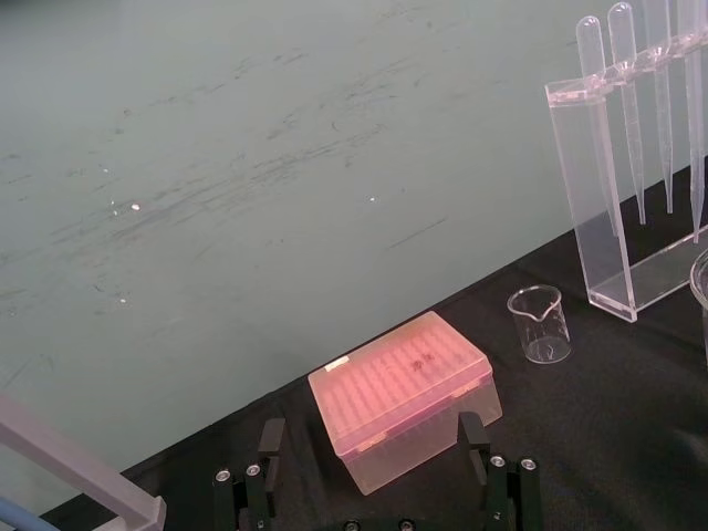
**Question:** What's the depth of the pink tip box at (401,389) in this frame? Reply in plain English.
**Answer:** 30.1cm or so.

**Question:** Grasp planning: width of the pink tip box at (401,389)? Reply in plain English.
**Answer:** roughly 11.7cm

